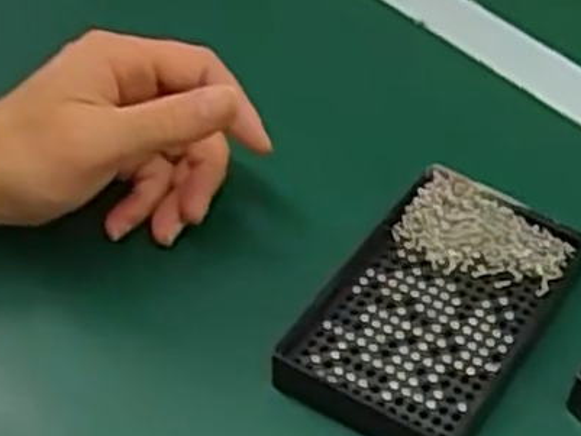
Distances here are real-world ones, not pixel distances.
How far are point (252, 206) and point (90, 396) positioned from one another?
12.0 centimetres

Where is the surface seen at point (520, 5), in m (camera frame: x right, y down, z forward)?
(0.171, -0.158, 0.772)

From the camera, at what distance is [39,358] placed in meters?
0.51

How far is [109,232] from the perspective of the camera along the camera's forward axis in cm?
51.4

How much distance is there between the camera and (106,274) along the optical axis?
1.690ft

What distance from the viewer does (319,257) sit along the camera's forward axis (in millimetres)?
505

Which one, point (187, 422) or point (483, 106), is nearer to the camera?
point (187, 422)

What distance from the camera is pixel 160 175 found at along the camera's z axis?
528 mm

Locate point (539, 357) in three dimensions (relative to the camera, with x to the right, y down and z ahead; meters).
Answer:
(0.107, 0.059, 0.435)

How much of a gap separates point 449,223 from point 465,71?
172 millimetres

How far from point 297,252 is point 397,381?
0.10 meters

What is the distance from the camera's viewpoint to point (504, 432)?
42.0 cm

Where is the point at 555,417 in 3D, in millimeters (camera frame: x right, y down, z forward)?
(111, 84, 422)

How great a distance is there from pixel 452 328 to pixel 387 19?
272mm

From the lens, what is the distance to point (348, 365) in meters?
0.45

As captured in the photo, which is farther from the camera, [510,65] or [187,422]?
[510,65]

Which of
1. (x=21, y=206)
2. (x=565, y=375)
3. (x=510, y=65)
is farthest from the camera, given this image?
(x=510, y=65)

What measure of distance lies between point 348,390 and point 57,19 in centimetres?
37.7

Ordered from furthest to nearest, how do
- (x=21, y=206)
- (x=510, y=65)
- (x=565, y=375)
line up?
(x=510, y=65)
(x=21, y=206)
(x=565, y=375)

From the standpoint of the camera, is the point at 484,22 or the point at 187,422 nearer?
the point at 187,422

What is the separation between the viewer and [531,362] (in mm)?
434

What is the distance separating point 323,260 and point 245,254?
0.04 meters

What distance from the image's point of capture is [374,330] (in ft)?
1.50
